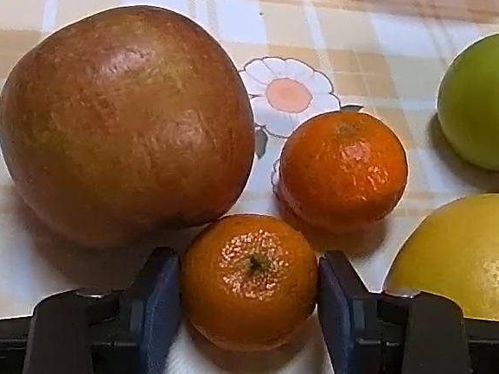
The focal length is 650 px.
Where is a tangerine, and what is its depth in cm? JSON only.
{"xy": [246, 269], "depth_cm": 14.4}
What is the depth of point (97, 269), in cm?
17.5
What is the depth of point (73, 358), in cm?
8.3
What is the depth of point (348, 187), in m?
0.178
